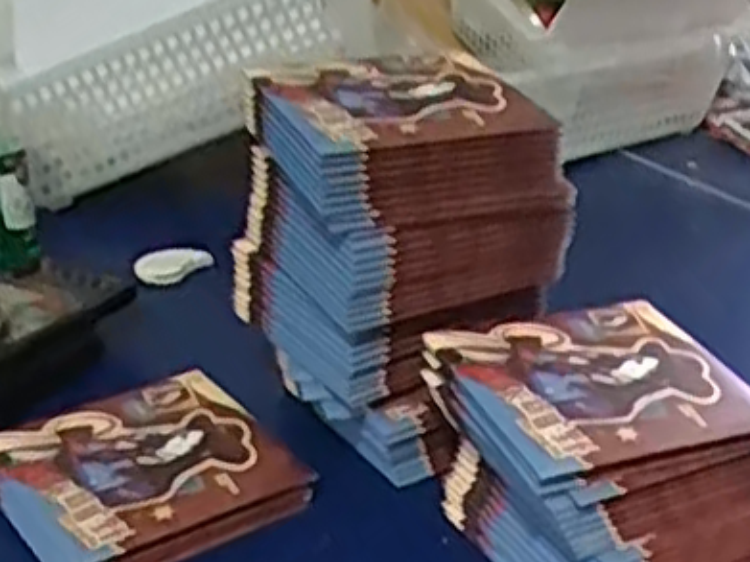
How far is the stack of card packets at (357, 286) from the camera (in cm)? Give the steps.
Endpoints: (403, 54), (403, 485)
Actual size ≈ 21.5 cm
Size in the image = 485 − 54 = 431 px
Focal length ≈ 1180 px
Distance from the camera = focal length × actual size / size in the image = 1180 × 21.5 / 431 = 58.9 cm
